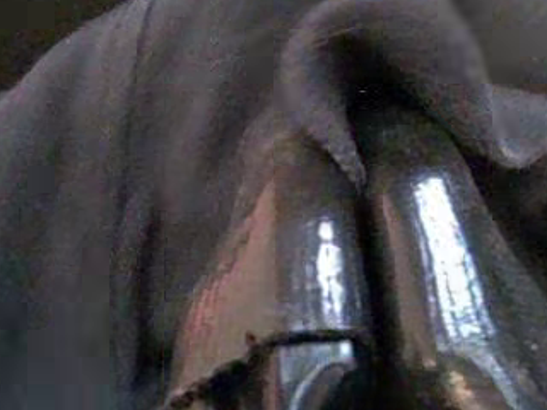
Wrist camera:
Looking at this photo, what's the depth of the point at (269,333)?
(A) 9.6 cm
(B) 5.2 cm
B
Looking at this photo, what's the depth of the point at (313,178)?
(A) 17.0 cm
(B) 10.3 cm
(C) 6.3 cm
C
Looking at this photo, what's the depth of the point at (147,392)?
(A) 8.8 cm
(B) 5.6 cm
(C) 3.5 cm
A
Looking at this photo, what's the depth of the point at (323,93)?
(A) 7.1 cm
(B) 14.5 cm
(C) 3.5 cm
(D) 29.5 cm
A
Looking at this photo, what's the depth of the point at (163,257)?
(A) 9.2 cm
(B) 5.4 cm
A
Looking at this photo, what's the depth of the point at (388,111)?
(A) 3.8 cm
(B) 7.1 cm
B
